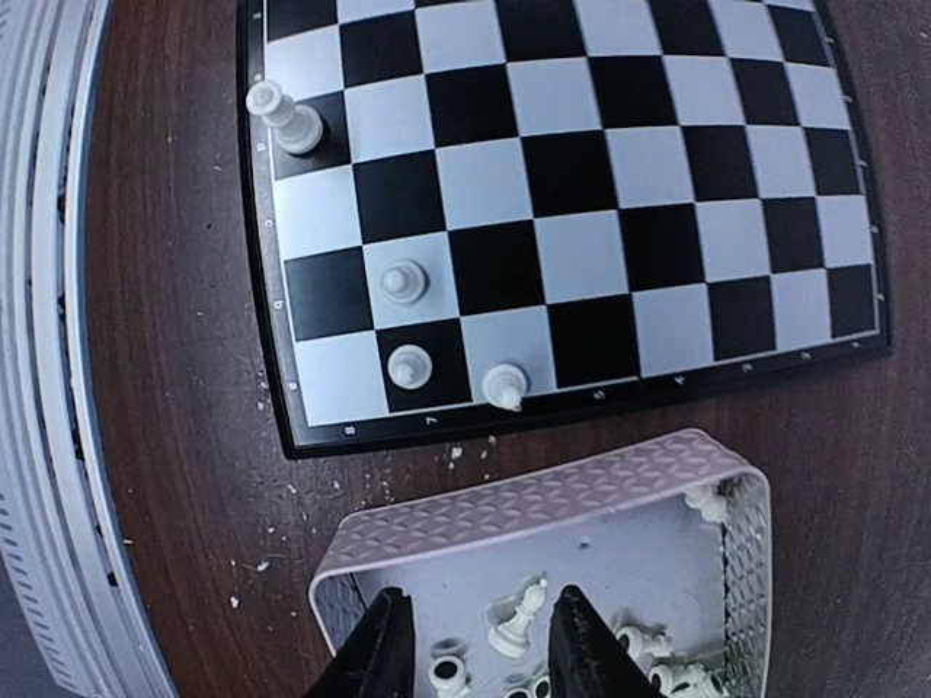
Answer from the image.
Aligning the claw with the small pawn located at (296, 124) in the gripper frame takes 0.065 metres left and 0.097 metres up.
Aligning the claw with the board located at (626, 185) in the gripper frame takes 0.055 metres right and 0.073 metres up.
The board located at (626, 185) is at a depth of 0.172 metres.
